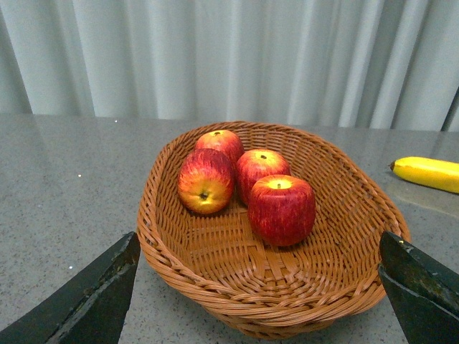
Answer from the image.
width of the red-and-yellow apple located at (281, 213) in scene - 65 millimetres.
